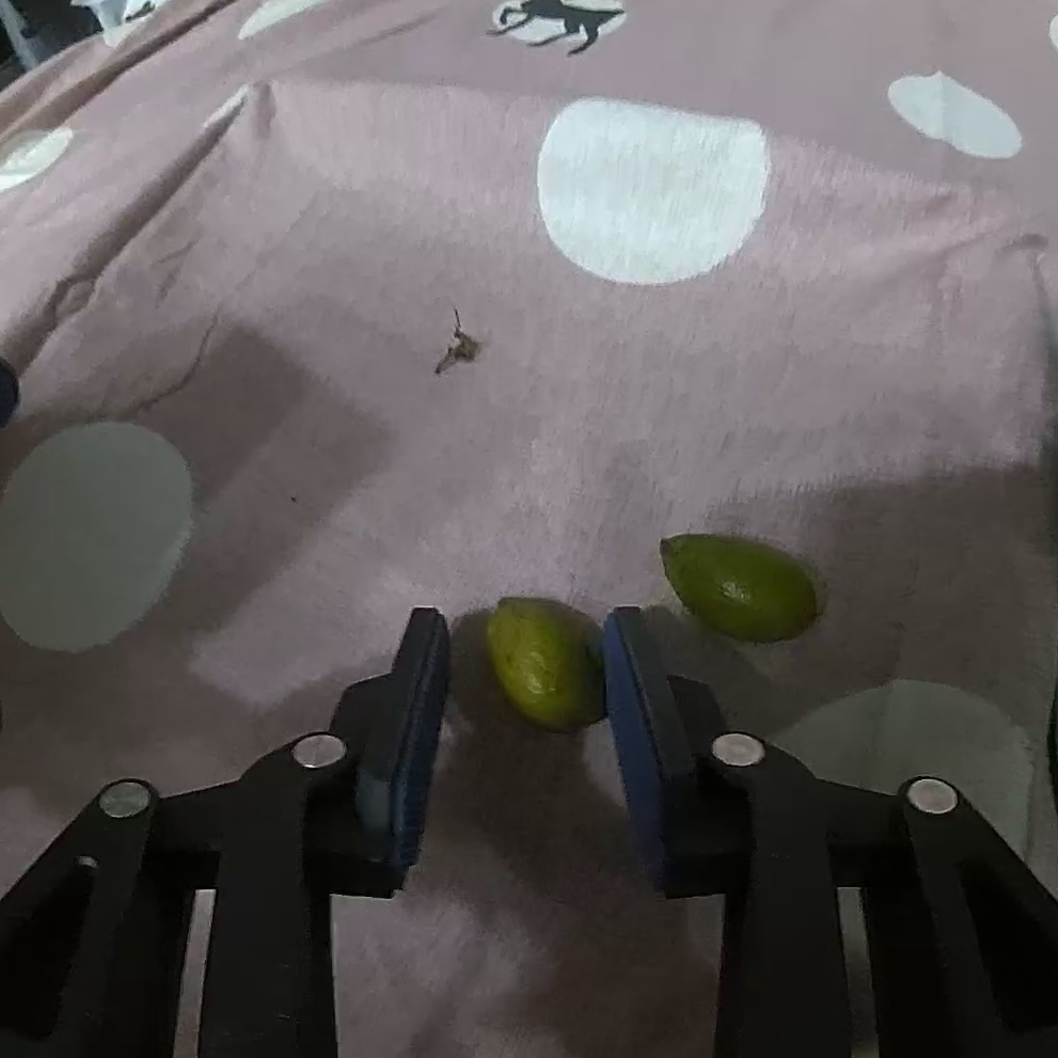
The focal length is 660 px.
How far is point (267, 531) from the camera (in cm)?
15.0
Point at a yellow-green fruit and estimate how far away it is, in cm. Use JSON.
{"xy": [537, 649], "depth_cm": 11.5}
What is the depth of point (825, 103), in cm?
22.5
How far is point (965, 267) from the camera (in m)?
0.138
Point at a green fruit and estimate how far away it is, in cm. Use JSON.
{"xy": [739, 586], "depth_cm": 11.8}
